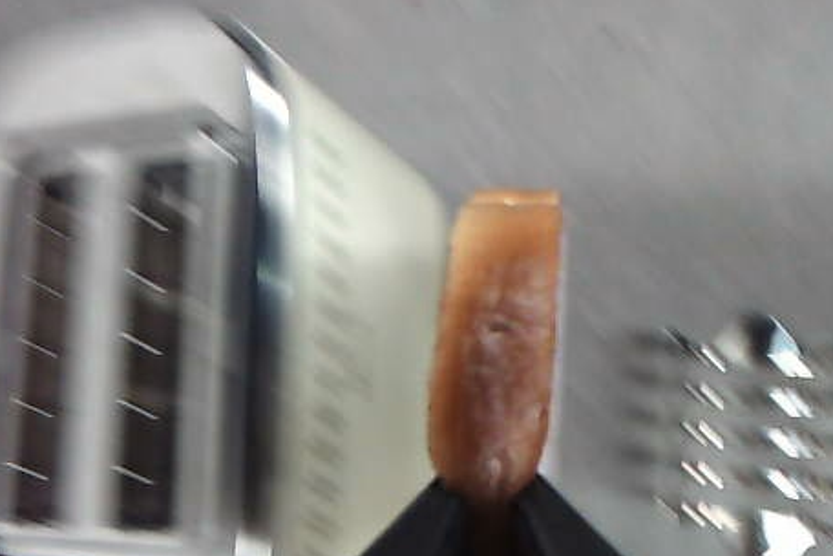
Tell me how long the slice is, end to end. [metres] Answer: 0.047 m
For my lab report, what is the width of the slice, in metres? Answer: 0.017 m
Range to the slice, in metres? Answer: 0.116 m
